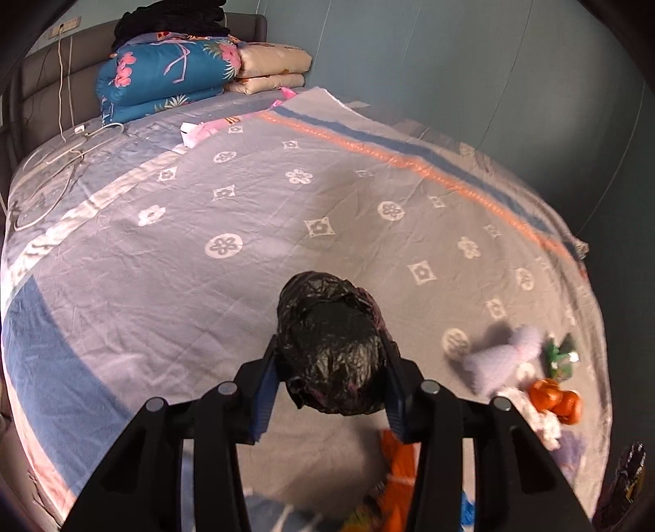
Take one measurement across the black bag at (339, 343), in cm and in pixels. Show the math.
Actual size ≈ 4.0 cm
Endpoints: (277, 340), (383, 346)
Size in the image = √((383 - 277)² + (346 - 340)²) = 106 px
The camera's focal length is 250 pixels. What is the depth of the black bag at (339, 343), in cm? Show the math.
Depth = focal length · actual size / size in the image = 250 · 4.0 / 106 = 9.4 cm
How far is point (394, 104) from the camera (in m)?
1.242
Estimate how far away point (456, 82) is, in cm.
95.4
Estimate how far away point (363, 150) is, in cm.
53.2
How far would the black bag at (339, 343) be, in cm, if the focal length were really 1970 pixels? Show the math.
Depth = focal length · actual size / size in the image = 1970 · 4.0 / 106 = 74.3 cm
